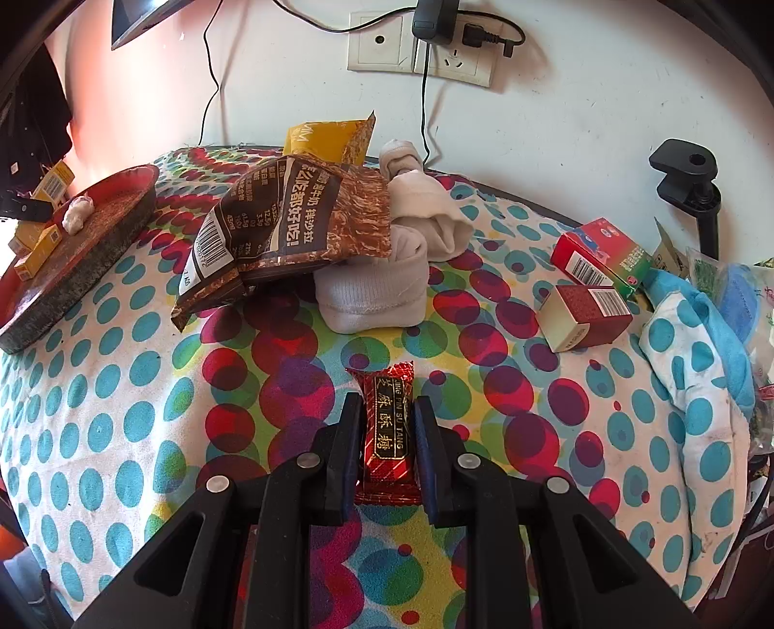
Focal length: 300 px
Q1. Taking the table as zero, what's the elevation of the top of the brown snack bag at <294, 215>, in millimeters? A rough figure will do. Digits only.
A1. 74

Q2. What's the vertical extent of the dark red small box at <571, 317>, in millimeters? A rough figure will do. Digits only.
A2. 30

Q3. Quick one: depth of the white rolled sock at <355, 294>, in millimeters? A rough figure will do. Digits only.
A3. 137

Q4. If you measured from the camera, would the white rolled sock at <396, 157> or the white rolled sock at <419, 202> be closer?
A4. white rolled sock at <419, 202>

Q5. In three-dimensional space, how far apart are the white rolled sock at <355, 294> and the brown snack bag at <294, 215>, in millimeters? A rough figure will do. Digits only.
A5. 46

